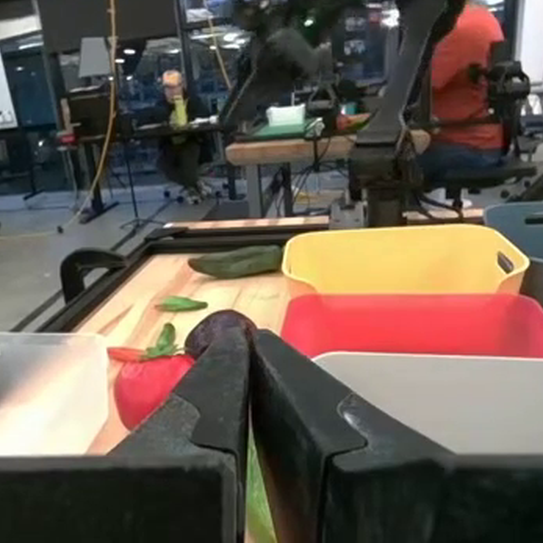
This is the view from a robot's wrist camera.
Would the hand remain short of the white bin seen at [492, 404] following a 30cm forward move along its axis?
No
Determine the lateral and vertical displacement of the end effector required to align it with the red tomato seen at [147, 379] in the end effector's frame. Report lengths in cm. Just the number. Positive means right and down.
(-4.7, 14.0)
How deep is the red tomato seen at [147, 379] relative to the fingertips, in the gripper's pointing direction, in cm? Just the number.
21.1
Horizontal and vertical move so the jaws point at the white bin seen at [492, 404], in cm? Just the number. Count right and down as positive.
(15.9, 11.9)
